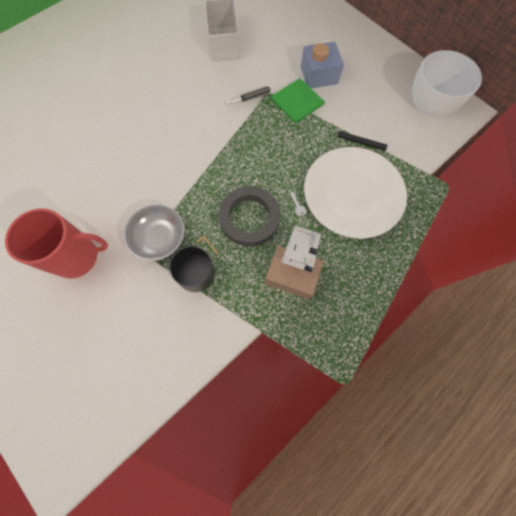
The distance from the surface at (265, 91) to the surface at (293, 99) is 6.2 cm.
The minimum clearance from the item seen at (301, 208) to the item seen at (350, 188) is 1.4 cm.
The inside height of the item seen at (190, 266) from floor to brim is 4.4 cm.
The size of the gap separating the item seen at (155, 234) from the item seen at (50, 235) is 2.6 cm.
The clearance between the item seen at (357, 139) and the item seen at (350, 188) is 2.5 cm.
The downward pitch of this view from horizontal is 72 degrees.
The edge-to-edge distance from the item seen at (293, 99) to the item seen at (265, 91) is 1.0 cm.
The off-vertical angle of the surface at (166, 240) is 89 degrees.
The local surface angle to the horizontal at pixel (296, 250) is 37 degrees.
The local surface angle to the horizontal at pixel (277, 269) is 0 degrees.
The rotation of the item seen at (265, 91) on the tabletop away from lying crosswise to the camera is 24 degrees.
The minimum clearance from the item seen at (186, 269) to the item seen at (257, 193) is 5.3 cm.
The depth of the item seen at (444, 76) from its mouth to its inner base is 6.8 cm.
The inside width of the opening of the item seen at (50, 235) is 8.2 cm.
